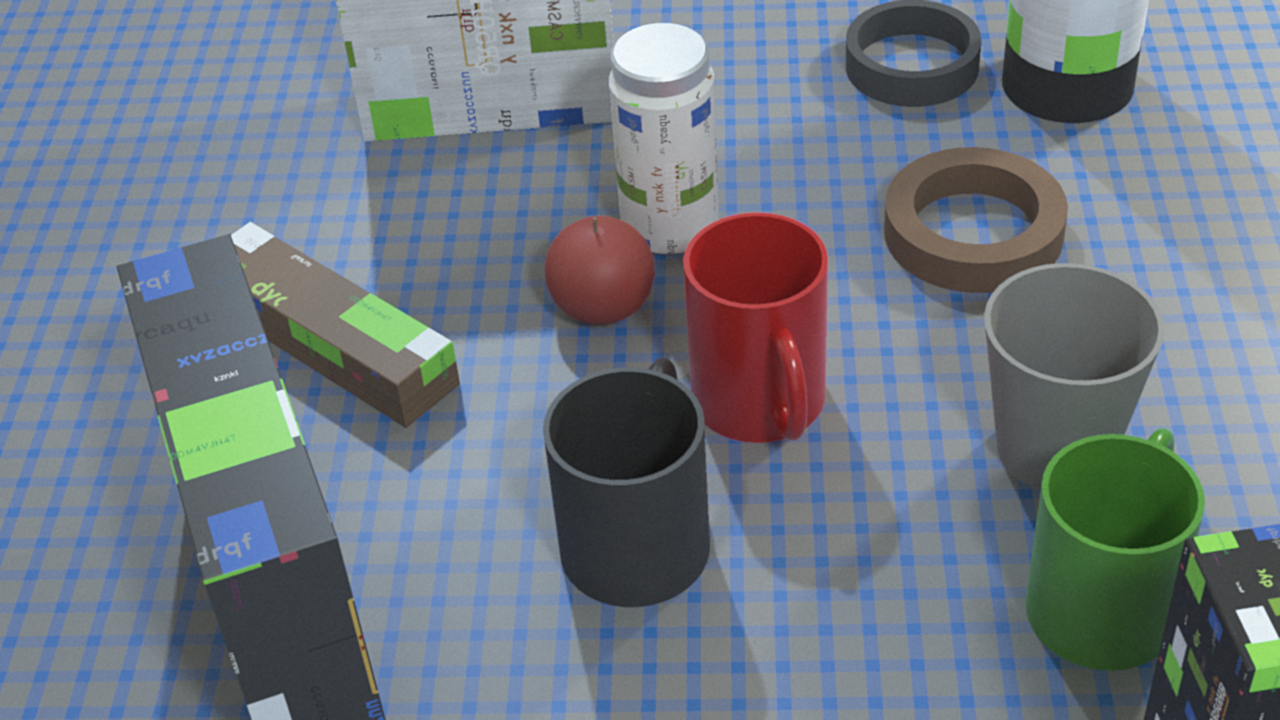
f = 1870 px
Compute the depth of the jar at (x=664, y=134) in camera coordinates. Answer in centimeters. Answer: 109 cm
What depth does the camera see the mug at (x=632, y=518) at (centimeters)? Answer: 92 cm
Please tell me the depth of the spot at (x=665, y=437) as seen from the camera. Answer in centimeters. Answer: 98 cm
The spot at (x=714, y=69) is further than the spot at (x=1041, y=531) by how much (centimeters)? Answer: 40 cm
